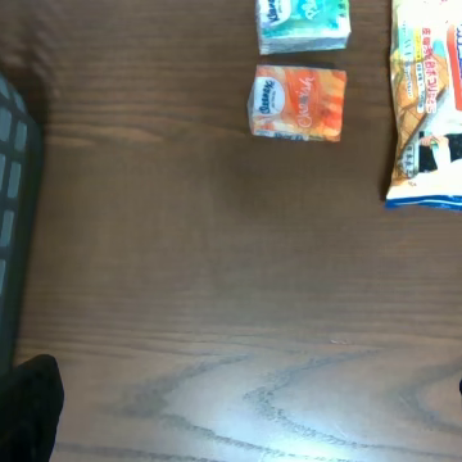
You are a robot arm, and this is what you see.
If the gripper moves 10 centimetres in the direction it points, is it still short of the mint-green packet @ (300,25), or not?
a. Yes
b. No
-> a
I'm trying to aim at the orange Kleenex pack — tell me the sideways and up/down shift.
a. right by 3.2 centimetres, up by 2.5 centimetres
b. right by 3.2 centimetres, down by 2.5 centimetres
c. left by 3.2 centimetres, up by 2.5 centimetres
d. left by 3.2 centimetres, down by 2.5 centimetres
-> a
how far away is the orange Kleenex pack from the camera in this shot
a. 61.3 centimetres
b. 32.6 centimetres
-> b
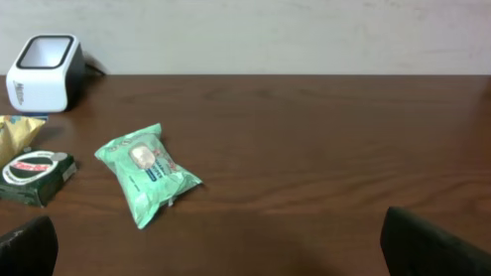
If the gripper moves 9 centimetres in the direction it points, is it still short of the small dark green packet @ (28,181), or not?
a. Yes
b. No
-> a
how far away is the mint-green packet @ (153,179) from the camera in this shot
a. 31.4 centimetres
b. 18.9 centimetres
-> a
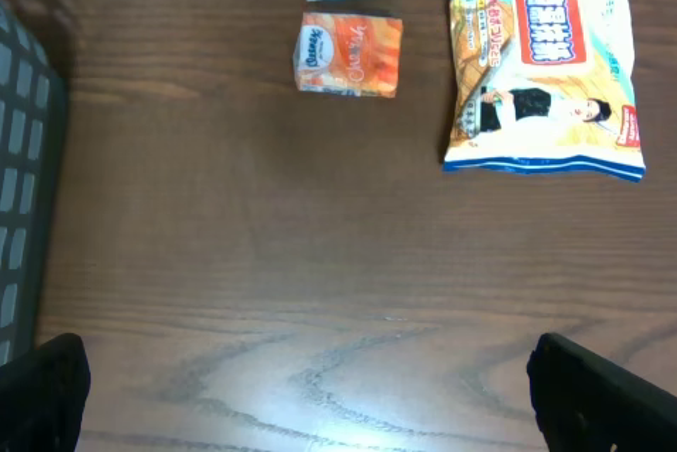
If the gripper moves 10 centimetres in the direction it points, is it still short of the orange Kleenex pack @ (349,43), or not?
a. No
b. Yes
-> b
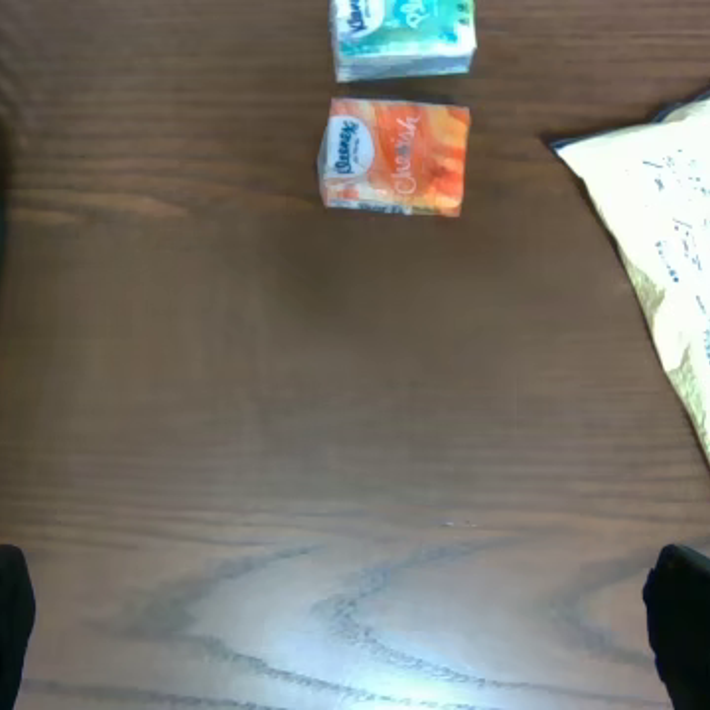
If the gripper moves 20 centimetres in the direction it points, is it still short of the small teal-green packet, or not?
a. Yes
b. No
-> a
